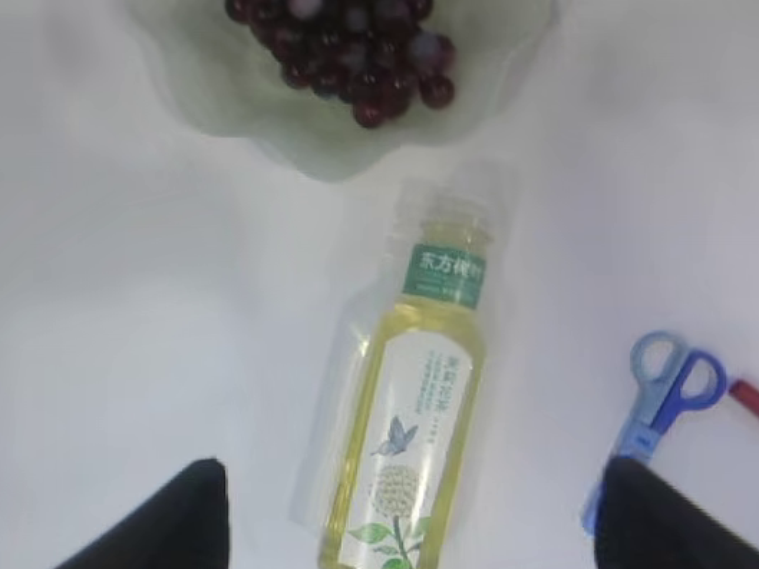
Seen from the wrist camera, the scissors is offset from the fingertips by 14.4 cm right.
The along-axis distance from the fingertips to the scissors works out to 25.8 cm.
